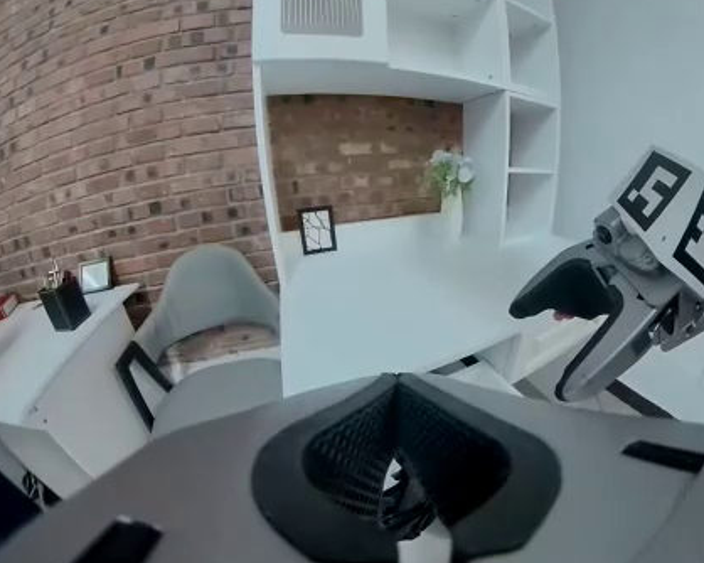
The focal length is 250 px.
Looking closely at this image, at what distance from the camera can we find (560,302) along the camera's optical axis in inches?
8.25

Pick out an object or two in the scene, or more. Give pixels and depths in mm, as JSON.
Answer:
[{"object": "white desk", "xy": [368, 299], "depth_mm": 526}]

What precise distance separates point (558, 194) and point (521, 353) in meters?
1.058

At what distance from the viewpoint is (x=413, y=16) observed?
57.4cm

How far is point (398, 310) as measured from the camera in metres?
0.474

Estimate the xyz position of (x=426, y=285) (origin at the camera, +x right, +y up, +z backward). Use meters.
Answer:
(0.165, -0.011, -0.548)

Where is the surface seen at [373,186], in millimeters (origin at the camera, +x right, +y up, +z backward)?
(71, 344, -877)

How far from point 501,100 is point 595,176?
0.648 m

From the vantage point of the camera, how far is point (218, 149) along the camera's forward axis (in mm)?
704

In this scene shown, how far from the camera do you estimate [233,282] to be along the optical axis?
819 millimetres

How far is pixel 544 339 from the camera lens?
42.4 cm

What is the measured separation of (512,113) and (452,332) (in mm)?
971

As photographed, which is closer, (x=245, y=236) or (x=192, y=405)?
(x=192, y=405)

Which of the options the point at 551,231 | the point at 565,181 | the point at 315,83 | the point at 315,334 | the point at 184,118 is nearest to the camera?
the point at 315,334

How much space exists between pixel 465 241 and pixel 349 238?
399 mm

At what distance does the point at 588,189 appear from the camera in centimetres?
80.9

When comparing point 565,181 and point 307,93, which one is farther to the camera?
point 565,181

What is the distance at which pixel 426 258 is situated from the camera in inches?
27.48
